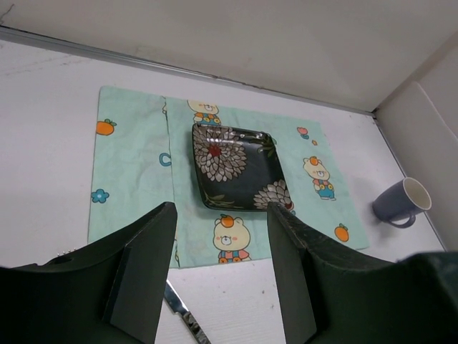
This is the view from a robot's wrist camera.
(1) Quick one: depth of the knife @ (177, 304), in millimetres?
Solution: Approx. 401 mm
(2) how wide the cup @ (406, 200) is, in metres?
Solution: Approx. 0.117 m
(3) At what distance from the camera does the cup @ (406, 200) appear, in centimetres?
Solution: Approx. 60.2 cm
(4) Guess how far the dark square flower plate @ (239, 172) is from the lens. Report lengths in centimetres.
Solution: Approx. 56.6 cm
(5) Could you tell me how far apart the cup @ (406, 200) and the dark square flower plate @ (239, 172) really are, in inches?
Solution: Approx. 14.6 in
